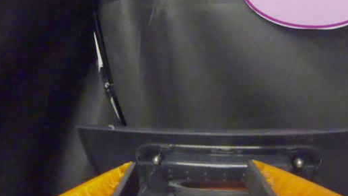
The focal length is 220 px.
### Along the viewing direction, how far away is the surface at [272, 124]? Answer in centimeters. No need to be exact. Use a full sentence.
From where the picture was taken, the surface at [272, 124] is about 42 centimeters away.

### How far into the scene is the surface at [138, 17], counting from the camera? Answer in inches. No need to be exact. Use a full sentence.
The depth of the surface at [138, 17] is 15 inches.

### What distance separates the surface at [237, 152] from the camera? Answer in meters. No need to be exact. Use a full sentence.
Measured from the camera, the surface at [237, 152] is 0.17 meters away.

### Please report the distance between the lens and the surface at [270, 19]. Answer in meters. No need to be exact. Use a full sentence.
The camera sees the surface at [270, 19] at a depth of 0.34 meters.

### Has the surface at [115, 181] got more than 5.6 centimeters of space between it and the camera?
yes

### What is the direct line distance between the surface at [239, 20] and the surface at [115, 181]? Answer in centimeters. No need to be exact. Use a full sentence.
The distance of the surface at [239, 20] from the surface at [115, 181] is about 36 centimeters.

